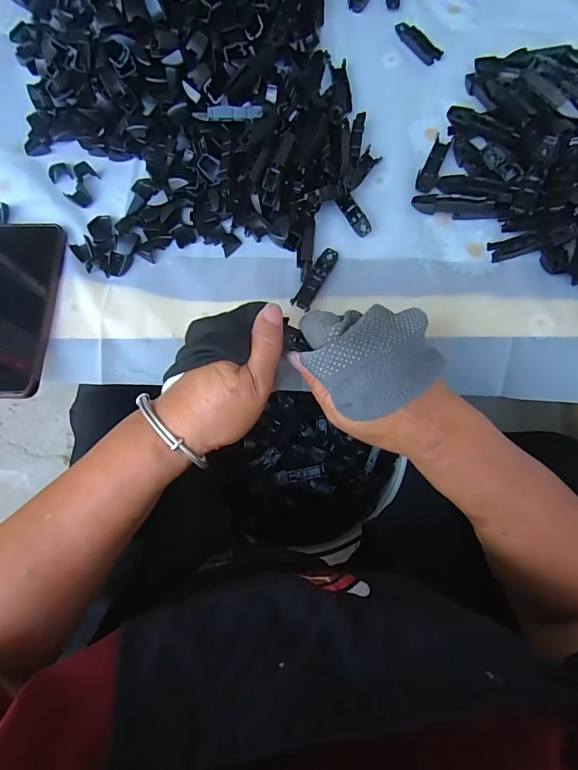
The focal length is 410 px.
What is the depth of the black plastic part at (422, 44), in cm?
43.8
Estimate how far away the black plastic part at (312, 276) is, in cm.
36.3
